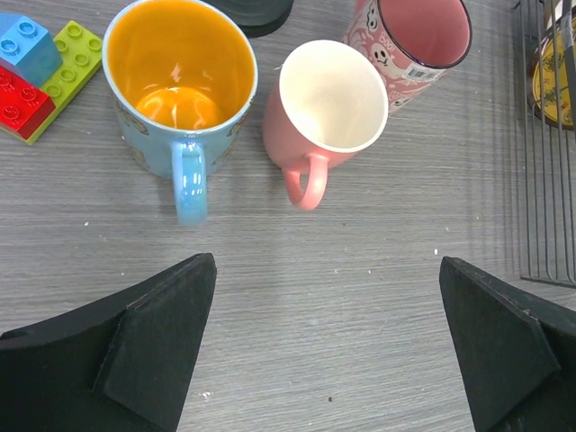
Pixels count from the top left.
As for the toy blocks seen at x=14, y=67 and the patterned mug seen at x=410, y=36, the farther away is the patterned mug.
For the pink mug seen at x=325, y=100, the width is 70 mm.
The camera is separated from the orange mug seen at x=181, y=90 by 317 mm.
